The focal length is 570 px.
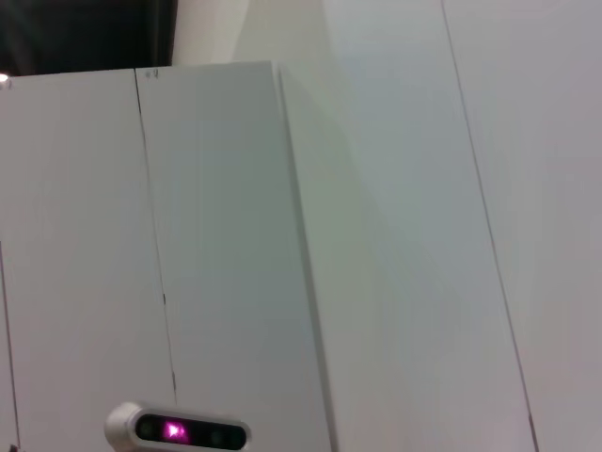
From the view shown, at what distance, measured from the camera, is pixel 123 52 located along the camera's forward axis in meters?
4.250

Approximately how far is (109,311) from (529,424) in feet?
3.492

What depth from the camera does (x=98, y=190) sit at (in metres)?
1.472

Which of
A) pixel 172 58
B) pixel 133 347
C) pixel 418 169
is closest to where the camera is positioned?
pixel 418 169

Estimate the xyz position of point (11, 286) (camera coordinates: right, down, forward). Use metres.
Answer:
(-0.723, 0.141, 1.407)

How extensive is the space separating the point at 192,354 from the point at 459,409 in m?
0.799

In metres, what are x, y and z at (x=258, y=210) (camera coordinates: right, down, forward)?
(-0.130, -0.049, 1.510)

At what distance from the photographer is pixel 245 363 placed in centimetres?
144.0

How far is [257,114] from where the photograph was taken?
1.557m

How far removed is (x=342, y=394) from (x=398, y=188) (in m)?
0.624

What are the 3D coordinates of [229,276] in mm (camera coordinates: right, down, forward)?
(-200, 123, 1473)

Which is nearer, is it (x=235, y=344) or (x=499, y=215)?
(x=499, y=215)

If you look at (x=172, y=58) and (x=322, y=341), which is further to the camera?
(x=172, y=58)

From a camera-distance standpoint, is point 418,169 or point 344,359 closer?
point 418,169

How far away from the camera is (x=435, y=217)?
81.3cm

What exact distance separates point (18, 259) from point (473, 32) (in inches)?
47.74

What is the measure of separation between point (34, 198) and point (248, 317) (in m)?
0.619

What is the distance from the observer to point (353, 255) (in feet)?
3.775

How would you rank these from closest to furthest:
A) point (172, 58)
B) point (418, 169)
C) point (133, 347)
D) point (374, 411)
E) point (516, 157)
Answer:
point (516, 157)
point (418, 169)
point (374, 411)
point (133, 347)
point (172, 58)

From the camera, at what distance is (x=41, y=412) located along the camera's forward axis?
1.363m

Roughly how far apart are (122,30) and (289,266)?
11.060ft

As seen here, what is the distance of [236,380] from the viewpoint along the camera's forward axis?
143.1 centimetres

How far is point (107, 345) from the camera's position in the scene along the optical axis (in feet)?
4.626
